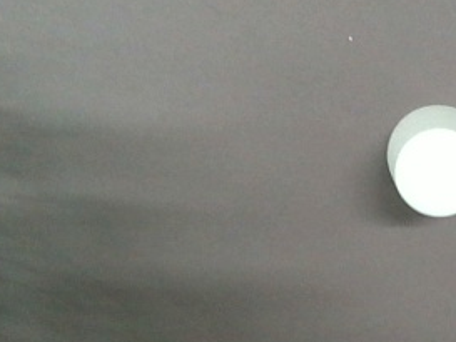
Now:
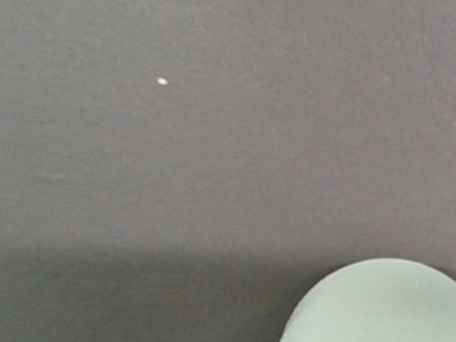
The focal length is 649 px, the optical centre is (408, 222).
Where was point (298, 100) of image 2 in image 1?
[400, 45]
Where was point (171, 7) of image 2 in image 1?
[348, 10]
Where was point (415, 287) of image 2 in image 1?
[451, 115]
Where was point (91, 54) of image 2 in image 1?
[316, 31]
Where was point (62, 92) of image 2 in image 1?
[305, 47]
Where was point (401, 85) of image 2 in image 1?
[441, 37]
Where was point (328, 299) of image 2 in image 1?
[419, 120]
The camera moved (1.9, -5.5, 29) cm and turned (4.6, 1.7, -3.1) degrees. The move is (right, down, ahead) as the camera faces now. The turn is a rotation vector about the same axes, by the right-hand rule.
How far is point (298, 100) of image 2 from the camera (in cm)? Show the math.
Match in image 1: (400, 45)
Lens distortion: small
Without the rotation = (400, 45) rotated by (-4.6, -1.7, 3.1) degrees = (389, 99)
Shift in x = 389 - 298 = 91 px
Pixels from centre = 389 - 408 = -19 px
Depth = (focal length · move right - pixels from centre · move ahead) / shift = (649 · 1.9 - (-19) · 29) / 91 = (1233.1 - (-551)) / 91 = 1784.1 / 91 = 19.6 cm
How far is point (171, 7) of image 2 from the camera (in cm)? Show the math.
Match in image 1: (348, 10)
Lens distortion: small
Without the rotation = (348, 10) rotated by (-4.6, -1.7, 3.1) degrees = (340, 62)
Shift in x = 340 - 171 = 169 px
Pixels from centre = 340 - 408 = -68 px
Depth = (focal length · move right - pixels from centre · move ahead) / shift = (649 · 1.9 - (-68) · 29) / 169 = (1233.1 - (-1972)) / 169 = 3205.1 / 169 = 19.0 cm
